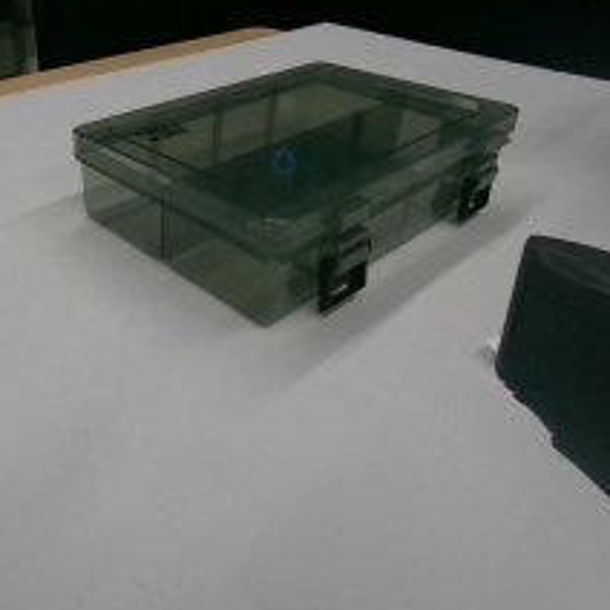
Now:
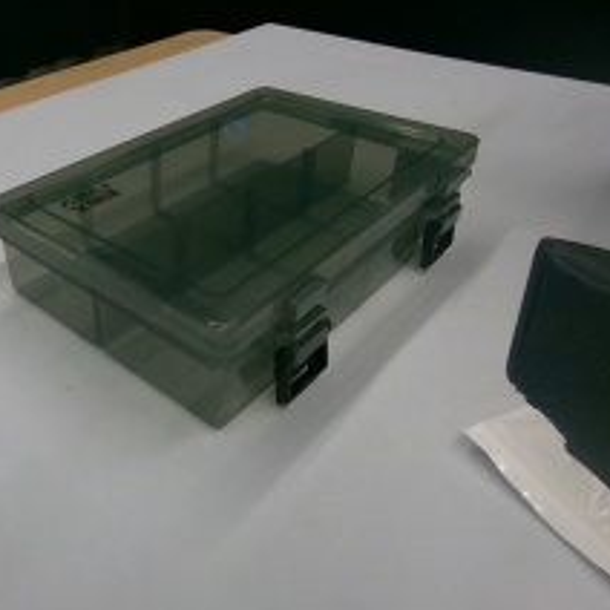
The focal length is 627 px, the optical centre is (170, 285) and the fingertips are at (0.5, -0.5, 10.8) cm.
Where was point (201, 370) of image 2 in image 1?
[256, 272]
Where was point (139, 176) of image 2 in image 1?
[204, 128]
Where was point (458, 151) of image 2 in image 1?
[498, 118]
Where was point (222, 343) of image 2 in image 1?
[276, 239]
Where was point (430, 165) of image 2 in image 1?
[470, 127]
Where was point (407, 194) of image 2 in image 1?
[449, 142]
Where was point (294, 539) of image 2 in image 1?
[328, 409]
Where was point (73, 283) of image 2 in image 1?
[145, 196]
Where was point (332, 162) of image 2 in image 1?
[380, 129]
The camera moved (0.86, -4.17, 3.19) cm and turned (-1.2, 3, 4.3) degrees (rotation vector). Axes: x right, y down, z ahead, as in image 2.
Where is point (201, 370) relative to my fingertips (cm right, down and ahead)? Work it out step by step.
Same point in image 1: (256, 272)
Lens distortion: small
Without the rotation = (256, 272) rotated by (1.2, -3, -4.3) degrees = (221, 254)
Disparity in y = 254 − 370 = -116 px
Pixels from centre = 254 − 285 = -31 px
Depth = (focal length × move down − pixels from centre × move ahead) ÷ disparity = (627 × (-4.17) − (-31) × 3.19) ÷ (-116) = (-2614.59 − (-98.89)) ÷ (-116) = -2515.7 ÷ (-116) = 21.7 cm
Right of the camera = (x − centre x) × depth ÷ focal length = (201 − 170) × 21.7 ÷ 627 = 1.1 cm
Down from the camera = (y − centre y) × depth ÷ focal length = (370 − 285) × 21.7 ÷ 627 = 2.9 cm
Offset = (right, down, depth) − fingertips = (1.1, 2.9, 21.7) − (0.5, -0.5, 10.8) = (0.6, 3.4, 10.9) cm
Would the fingertips close on that exact spot? no
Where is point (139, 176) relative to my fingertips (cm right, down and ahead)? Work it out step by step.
Same point in image 1: (204, 128)
Lens distortion: small
Without the rotation = (204, 128) rotated by (1.2, -3, -4.3) degrees = (159, 113)
Disparity in y = 113 − 176 = -63 px
Pixels from centre = 113 − 285 = -172 px
Depth = (focal length × move down − pixels from centre × move ahead) ÷ disparity = (627 × (-4.17) − (-172) × 3.19) ÷ (-63) = (-2614.59 − (-548.68)) ÷ (-63) = -2065.91 ÷ (-63) = 32.8 cm
Right of the camera = (x − centre x) × depth ÷ focal length = (139 − 170) × 32.8 ÷ 627 = -1.6 cm
Down from the camera = (y − centre y) × depth ÷ focal length = (176 − 285) × 32.8 ÷ 627 = -5.7 cm
Offset = (right, down, depth) − fingertips = (-1.6, -5.7, 32.8) − (0.5, -0.5, 10.8) = (-2.1, -5.2, 22.0) cm
Would the fingertips close on that exact spot? no
